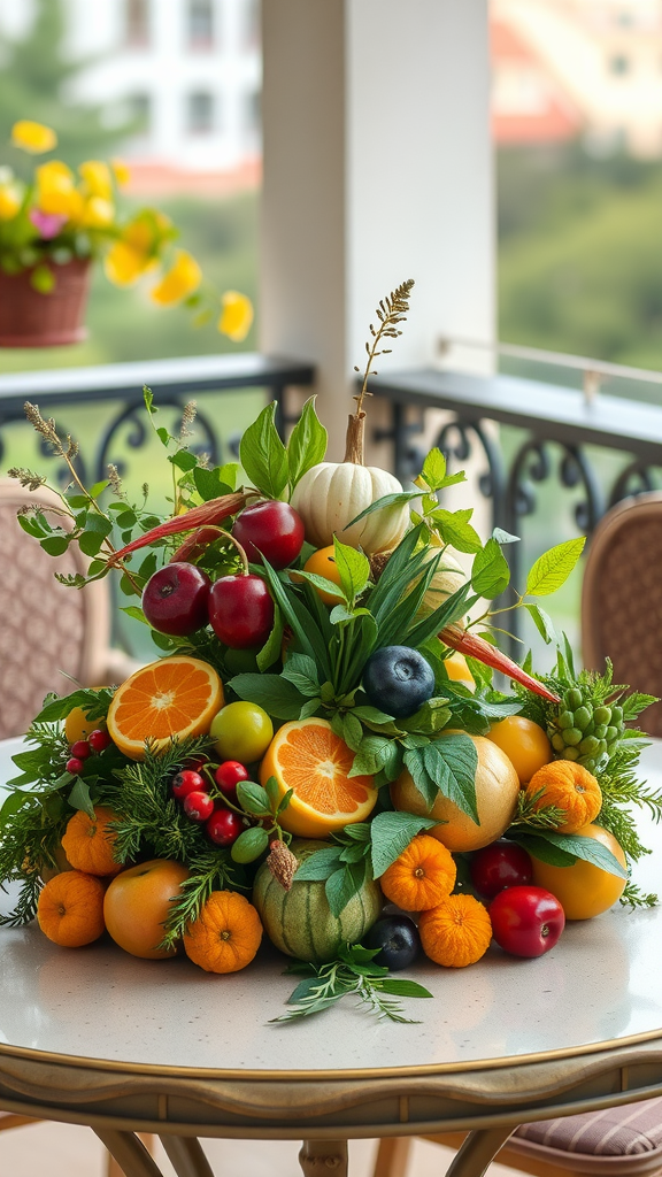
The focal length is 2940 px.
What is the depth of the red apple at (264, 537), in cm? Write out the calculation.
Edges: (232, 535), (304, 535)
Real size ≈ 4.7 cm
Size in the image = 304 − 232 = 72 px
Depth = focal length × real size ÷ size in the image = 2940 × 4.7 ÷ 72 = 191.9 cm
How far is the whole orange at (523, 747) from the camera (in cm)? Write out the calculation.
Edges: (492, 724), (530, 779)
Real size ≈ 4.4 cm
Size in the image = √((530 − 492)² + (779 − 724)²) = 67 px
Depth = focal length × real size ÷ size in the image = 2940 × 4.4 ÷ 67 = 193.1 cm
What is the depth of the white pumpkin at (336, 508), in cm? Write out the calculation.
Edges: (290, 504), (407, 504)
Real size ≈ 7.8 cm
Size in the image = 407 − 290 = 117 px
Depth = focal length × real size ÷ size in the image = 2940 × 7.8 ÷ 117 = 196.0 cm
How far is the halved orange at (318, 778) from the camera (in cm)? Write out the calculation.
Edges: (291, 722), (338, 829)
Real size ≈ 7.5 cm
Size in the image = √((338 − 291)² + (829 − 722)²) = 117 px
Depth = focal length × real size ÷ size in the image = 2940 × 7.5 ÷ 117 = 188.5 cm
